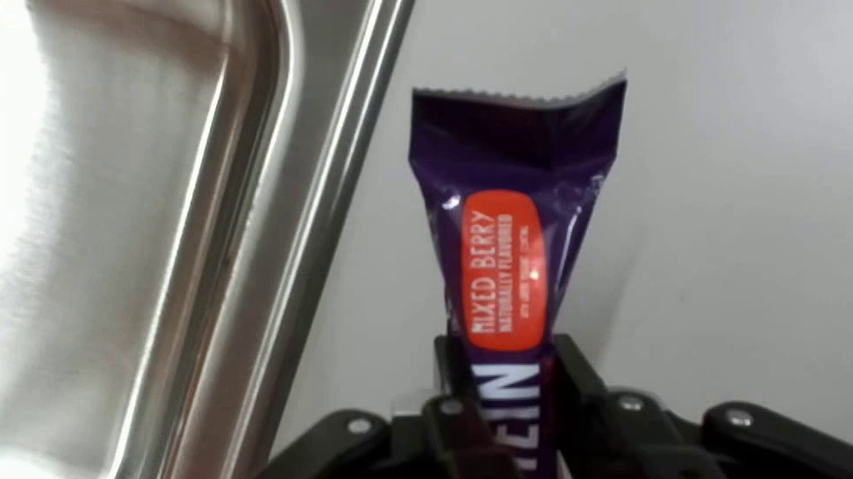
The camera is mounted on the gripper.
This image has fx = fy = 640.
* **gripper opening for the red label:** 2 cm.
